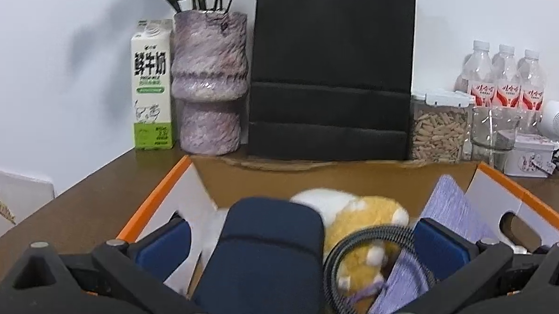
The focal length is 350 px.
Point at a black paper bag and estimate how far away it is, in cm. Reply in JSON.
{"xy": [332, 60], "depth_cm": 53.8}
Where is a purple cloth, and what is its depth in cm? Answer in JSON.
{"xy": [456, 213], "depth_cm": 26.6}
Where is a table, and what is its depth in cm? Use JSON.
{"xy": [86, 196], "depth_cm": 39.3}
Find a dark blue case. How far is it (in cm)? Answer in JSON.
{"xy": [266, 255], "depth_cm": 20.1}
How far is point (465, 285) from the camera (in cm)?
7.1
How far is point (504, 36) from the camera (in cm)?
60.9
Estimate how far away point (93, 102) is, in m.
0.70
